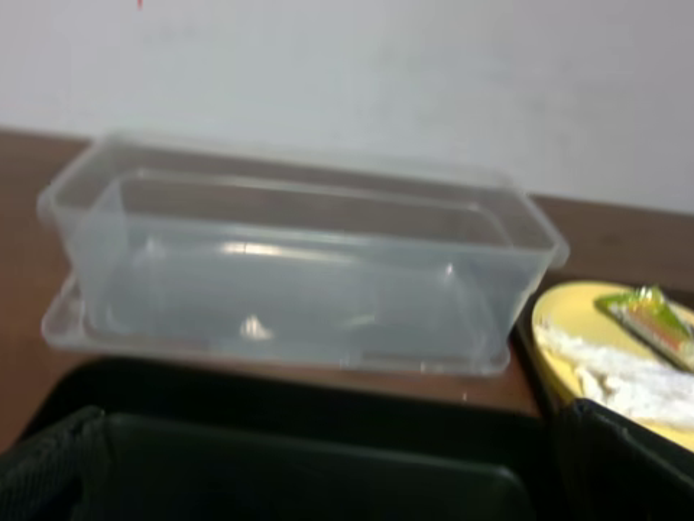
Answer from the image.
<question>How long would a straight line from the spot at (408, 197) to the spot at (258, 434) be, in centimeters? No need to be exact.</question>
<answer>22 centimeters</answer>
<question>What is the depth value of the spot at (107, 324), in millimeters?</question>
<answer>306 millimeters</answer>
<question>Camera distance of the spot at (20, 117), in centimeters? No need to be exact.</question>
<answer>55 centimeters</answer>
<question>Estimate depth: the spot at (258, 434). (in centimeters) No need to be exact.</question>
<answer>27 centimeters</answer>
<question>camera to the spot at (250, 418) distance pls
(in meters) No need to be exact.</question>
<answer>0.27 meters</answer>
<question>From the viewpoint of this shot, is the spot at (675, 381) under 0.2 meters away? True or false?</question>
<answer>false</answer>
